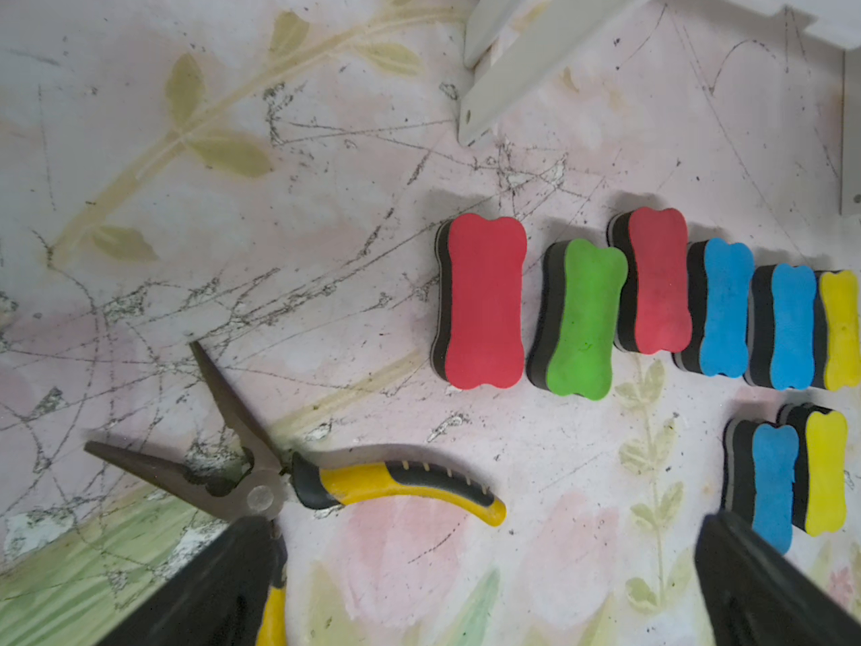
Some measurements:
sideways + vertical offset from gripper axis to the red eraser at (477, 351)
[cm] left 0.3; down 2.5
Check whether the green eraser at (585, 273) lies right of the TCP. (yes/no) yes
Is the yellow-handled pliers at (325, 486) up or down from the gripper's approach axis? down
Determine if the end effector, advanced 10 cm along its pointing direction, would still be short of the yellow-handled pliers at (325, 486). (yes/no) no
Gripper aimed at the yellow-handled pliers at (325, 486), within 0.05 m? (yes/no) no
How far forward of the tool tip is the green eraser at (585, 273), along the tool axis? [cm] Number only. 13.5
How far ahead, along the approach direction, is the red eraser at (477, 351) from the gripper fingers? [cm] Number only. 10.1
